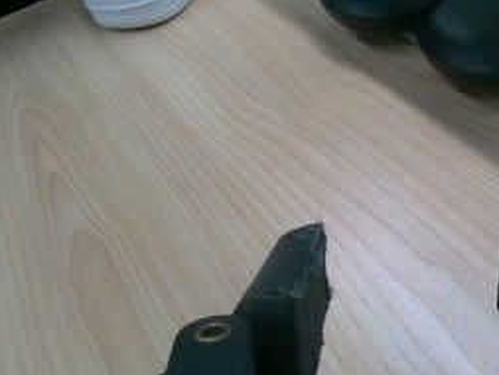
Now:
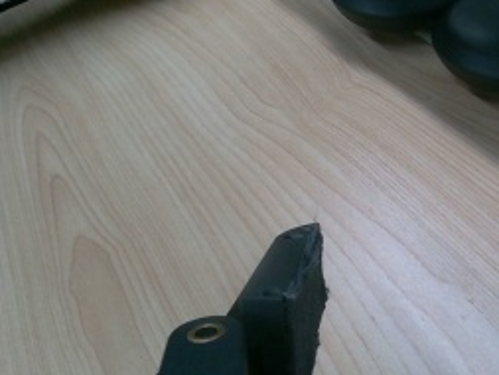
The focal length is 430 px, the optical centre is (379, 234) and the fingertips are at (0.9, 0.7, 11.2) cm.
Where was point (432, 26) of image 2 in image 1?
[417, 27]
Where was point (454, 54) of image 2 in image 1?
[438, 51]
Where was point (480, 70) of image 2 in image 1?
[462, 65]
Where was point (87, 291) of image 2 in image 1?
[87, 282]
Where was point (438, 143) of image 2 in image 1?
[425, 136]
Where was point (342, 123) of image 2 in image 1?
[332, 119]
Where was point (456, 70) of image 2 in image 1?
[440, 66]
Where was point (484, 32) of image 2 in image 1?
[465, 30]
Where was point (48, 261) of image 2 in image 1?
[47, 255]
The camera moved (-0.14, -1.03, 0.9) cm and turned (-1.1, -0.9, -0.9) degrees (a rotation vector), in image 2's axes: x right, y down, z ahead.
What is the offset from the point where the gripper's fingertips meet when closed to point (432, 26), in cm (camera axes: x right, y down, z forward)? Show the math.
Match in image 1: (417, 27)
Lens distortion: small
Corrected for the turn = (417, 27) rotated by (1.1, 0.9, 0.9) degrees = (428, 17)
Shift in y = 17 − 26 = -9 px, too small to triangulate
Depth ≈ 23.6 cm
Right of the camera = (x − centre x) × depth / focal length = (432 − 379) × 23.6 / 430 = 2.9 cm
Down from the camera = (y − centre y) × depth / focal length = (26 − 234) × 23.6 / 430 = -11.4 cm
From the fingertips = (right, down, depth) − fingertips = (2.9, -11.4, 23.6) − (0.9, 0.7, 11.2) = (2.0, -12.1, 12.4) cm
If I closed now, would that point be between the fingertips? no
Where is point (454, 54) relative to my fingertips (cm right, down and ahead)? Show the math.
Match in image 1: (438, 51)
Lens distortion: small
Corrected for the turn = (438, 51) rotated by (1.1, 0.9, 0.9) degrees = (448, 42)
Shift in y = 42 − 54 = -12 px
Pixels from centre = 42 − 234 = -192 px
Depth = (focal length × move down − pixels from centre × move ahead) / shift = (430 × (-1.03) − (-192) × 0.9) / (-12) = (-442.9 − (-172.8)) / (-12) = -270.1 / (-12) = 22.5 cm
Right of the camera = (x − centre x) × depth / focal length = (454 − 379) × 22.5 / 430 = 3.9 cm
Down from the camera = (y − centre y) × depth / focal length = (54 − 234) × 22.5 / 430 = -9.4 cm
From the fingertips = (right, down, depth) − fingertips = (3.9, -9.4, 22.5) − (0.9, 0.7, 11.2) = (3.0, -10.1, 11.3) cm
If I closed now, would that point be between the fingertips? no
